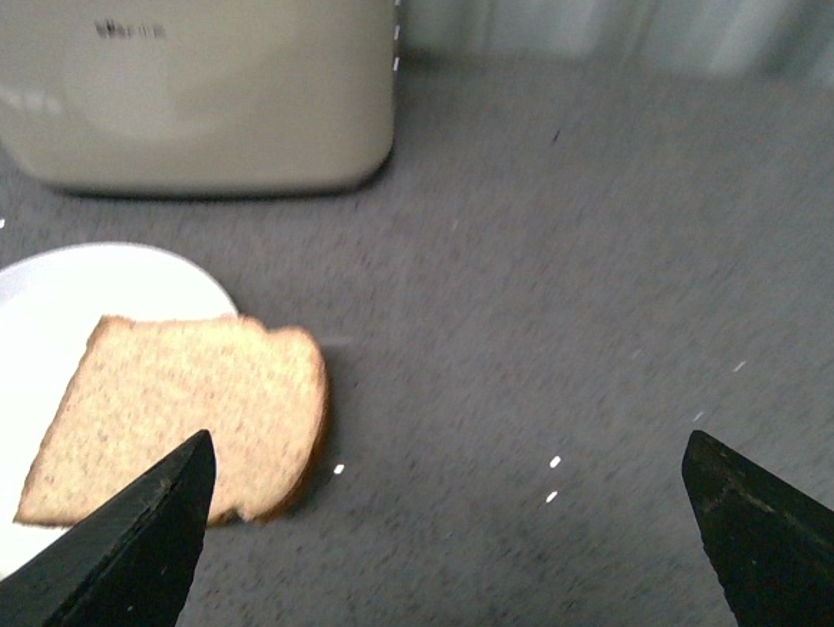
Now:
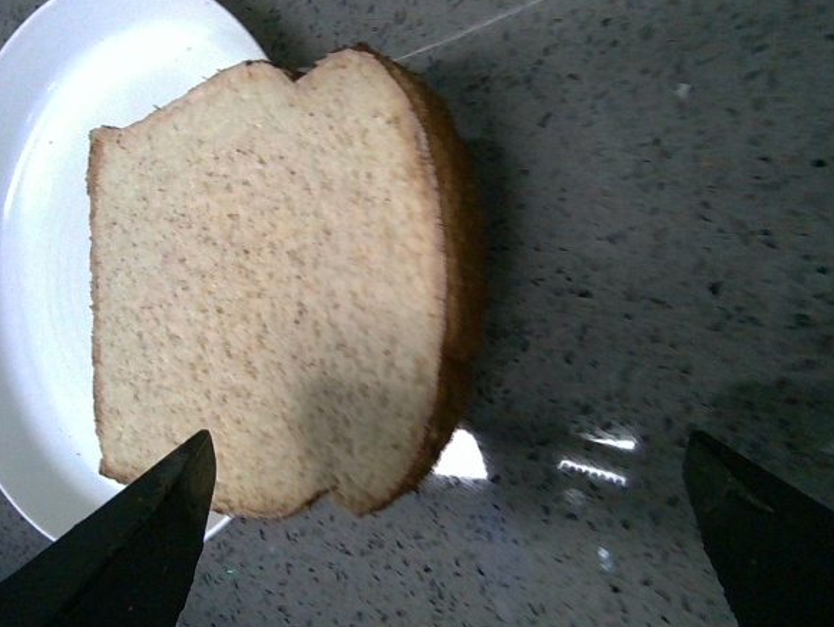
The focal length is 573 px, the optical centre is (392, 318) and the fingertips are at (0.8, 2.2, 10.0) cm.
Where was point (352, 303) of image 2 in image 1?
[270, 425]
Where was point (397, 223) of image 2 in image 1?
[302, 396]
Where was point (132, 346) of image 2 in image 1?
[89, 437]
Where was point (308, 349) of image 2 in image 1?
[240, 442]
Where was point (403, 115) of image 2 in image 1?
[315, 358]
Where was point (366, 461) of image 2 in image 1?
[261, 493]
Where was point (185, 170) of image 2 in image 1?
[181, 350]
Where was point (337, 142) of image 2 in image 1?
[280, 360]
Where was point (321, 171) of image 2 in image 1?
[269, 369]
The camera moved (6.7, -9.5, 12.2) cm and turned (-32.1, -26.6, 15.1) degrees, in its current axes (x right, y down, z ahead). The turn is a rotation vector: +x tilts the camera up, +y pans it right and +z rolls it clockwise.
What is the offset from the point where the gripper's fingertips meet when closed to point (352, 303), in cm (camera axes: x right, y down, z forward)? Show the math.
Match in image 1: (270, 425)
Lens distortion: small
Without the rotation = (270, 425) rotated by (32.1, 26.6, -15.1) degrees = (534, 81)
Parallax in y = 81 - 303 = -222 px
Pixels from centre = 81 - 318 = -237 px
Depth = (focal length * move down - pixels from centre * move ahead) / parallax = (573 * (-9.5) - (-237) * 12.2) / (-222) = (-5443.5 - (-2891.4)) / (-222) = -2552.1 / (-222) = 11.5 cm
Right of the camera = (x - centre x) * depth / focal length = (352 - 392) * 11.5 / 573 = -0.8 cm
Down from the camera = (y - centre y) * depth / focal length = (303 - 318) * 11.5 / 573 = -0.3 cm
From the fingertips = (right, down, depth) - fingertips = (-0.8, -0.3, 11.5) - (0.8, 2.2, 10.0) = (-1.6, -2.5, 1.5) cm
If I closed now, would that point be between the fingertips? no
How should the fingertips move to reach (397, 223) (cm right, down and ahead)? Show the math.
Match in image 1: (302, 396)
Lens distortion: small
Without the rotation = (302, 396) rotated by (32.1, 26.6, -15.1) degrees = (562, 37)
Parallax in y = 37 - 223 = -186 px
Pixels from centre = 37 - 318 = -281 px
Depth = (focal length * move down - pixels from centre * move ahead) / parallax = (573 * (-9.5) - (-281) * 12.2) / (-186) = (-5443.5 - (-3428.2)) / (-186) = -2015.3 / (-186) = 10.8 cm
Right of the camera = (x - centre x) * depth / focal length = (397 - 392) * 10.8 / 573 = 0.1 cm
Down from the camera = (y - centre y) * depth / focal length = (223 - 318) * 10.8 / 573 = -1.8 cm
From the fingertips = (right, down, depth) - fingertips = (0.1, -1.8, 10.8) - (0.8, 2.2, 10.0) = (-0.7, -4.0, 0.8) cm
If I closed now, would that point be between the fingertips? no
